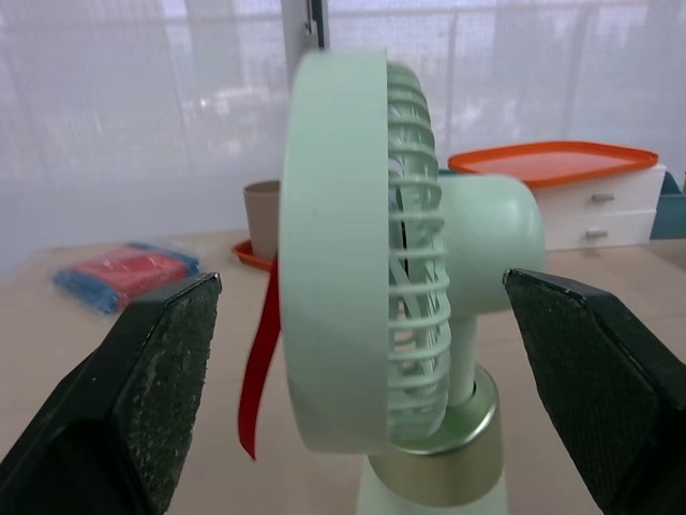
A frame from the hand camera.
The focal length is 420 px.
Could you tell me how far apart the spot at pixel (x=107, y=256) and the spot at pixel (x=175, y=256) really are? The estimated distance from the spot at pixel (x=175, y=256) to the spot at pixel (x=107, y=256) is 8.3 centimeters.
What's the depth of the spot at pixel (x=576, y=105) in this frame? The camera is separated from the spot at pixel (x=576, y=105) by 81.6 centimeters.
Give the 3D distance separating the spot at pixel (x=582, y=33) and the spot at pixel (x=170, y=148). Straight-line distance, the spot at pixel (x=582, y=33) to the spot at pixel (x=170, y=148): 77.5 centimeters.
